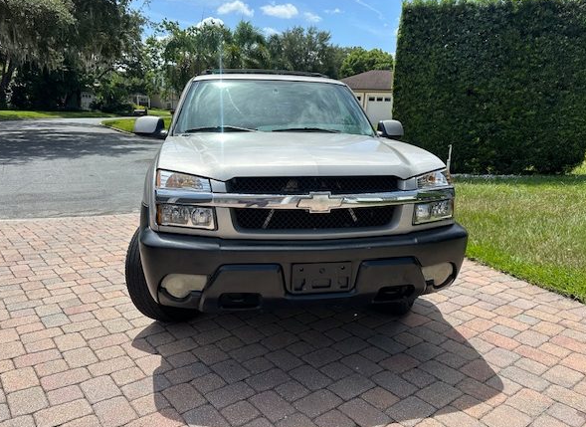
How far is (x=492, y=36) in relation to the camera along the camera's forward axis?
1082 centimetres

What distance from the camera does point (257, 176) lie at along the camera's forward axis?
2559mm

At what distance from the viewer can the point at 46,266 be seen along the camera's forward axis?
184 inches

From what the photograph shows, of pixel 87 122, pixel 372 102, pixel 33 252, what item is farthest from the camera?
pixel 372 102

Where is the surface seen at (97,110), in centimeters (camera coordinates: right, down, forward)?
(-2221, -1161, 5495)

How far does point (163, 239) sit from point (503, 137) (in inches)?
411

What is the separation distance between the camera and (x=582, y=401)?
8.81 ft

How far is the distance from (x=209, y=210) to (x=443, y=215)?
1406 mm

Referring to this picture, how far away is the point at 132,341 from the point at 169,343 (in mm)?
254

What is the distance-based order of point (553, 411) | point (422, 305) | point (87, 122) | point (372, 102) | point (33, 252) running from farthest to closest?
1. point (372, 102)
2. point (87, 122)
3. point (33, 252)
4. point (422, 305)
5. point (553, 411)

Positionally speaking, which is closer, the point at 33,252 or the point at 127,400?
the point at 127,400

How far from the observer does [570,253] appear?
510cm

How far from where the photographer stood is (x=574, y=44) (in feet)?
34.4

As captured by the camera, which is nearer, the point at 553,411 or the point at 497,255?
the point at 553,411

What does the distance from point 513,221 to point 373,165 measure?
4485 millimetres

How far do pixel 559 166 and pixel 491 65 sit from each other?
113 inches

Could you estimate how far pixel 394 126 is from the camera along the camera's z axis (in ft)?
14.4

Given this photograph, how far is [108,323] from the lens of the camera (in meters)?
3.51

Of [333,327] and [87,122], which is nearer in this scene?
[333,327]

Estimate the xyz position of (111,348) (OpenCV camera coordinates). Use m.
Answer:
(-1.18, 0.88, 3.15)

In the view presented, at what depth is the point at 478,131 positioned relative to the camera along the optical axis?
1132 centimetres

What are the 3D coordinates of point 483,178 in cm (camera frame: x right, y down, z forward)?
(425, -78, 1094)

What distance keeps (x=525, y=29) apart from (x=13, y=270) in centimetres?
1079
